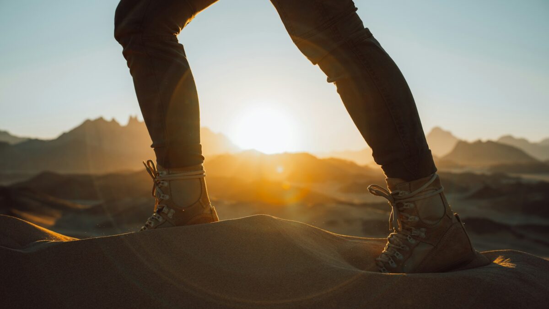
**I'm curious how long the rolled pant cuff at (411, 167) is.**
4.5 inches

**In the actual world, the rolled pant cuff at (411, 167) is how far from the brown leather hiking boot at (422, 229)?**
6.0 inches

